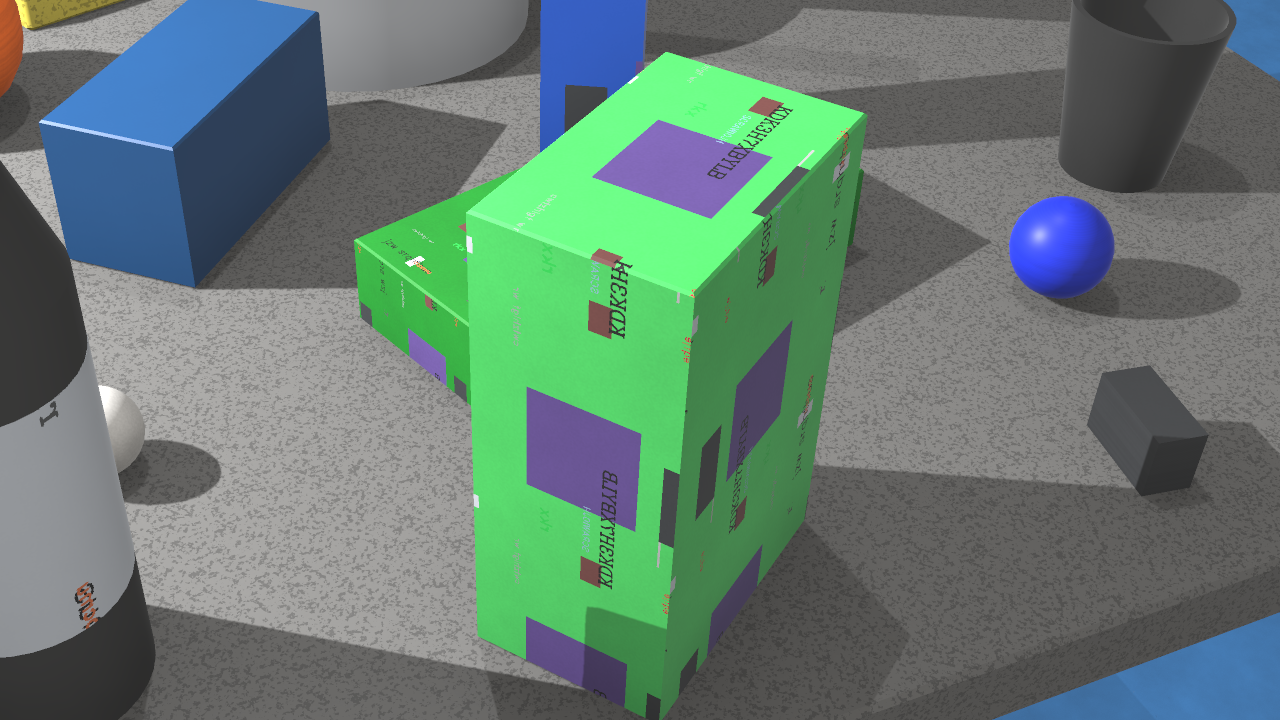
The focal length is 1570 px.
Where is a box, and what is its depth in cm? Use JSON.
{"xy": [652, 370], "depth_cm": 37.3}
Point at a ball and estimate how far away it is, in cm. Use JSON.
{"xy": [1061, 247], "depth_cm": 59.4}
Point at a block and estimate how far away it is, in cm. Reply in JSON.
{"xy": [1146, 430], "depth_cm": 52.5}
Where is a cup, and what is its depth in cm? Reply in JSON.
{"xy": [1135, 85], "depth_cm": 64.5}
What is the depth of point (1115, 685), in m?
1.379
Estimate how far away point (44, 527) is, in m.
0.388
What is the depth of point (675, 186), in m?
0.388
